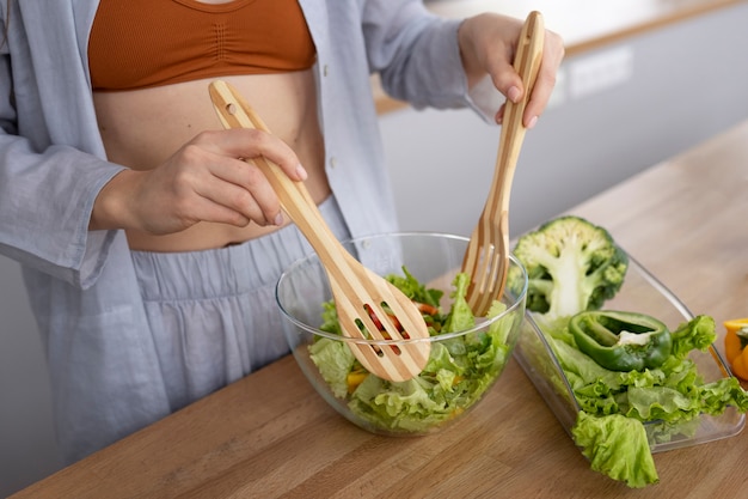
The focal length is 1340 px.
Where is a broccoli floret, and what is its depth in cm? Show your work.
Pixel: (569, 267)
Edge pixels: (509, 274), (627, 260)
Apparent size = sqrt((627 - 509)**2 + (274 - 260)**2) = 119 px
Physical size ~ 11.7 cm
Depth = focal length * physical size / apparent size = 1340 * 11.7 / 119 = 131.7 cm
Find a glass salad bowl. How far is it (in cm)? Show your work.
Pixel: (448, 352)
Edge pixels: (281, 311), (506, 361)
Apparent size = sqrt((506 - 281)**2 + (361 - 311)**2) = 230 px
Physical size ~ 19.7 cm
Depth = focal length * physical size / apparent size = 1340 * 19.7 / 230 = 114.8 cm
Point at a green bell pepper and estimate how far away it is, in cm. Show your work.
Pixel: (621, 339)
Edge pixels: (569, 328), (670, 350)
Apparent size = sqrt((670 - 569)**2 + (350 - 328)**2) = 103 px
Physical size ~ 9.1 cm
Depth = focal length * physical size / apparent size = 1340 * 9.1 / 103 = 118.4 cm
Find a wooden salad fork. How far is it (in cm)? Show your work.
Pixel: (496, 205)
Edge pixels: (477, 315), (534, 11)
Apparent size = sqrt((534 - 477)**2 + (315 - 11)**2) = 309 px
Physical size ~ 27.9 cm
Depth = focal length * physical size / apparent size = 1340 * 27.9 / 309 = 121.0 cm
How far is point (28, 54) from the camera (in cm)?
125.5
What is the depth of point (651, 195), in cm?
162.8
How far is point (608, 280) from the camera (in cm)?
131.0
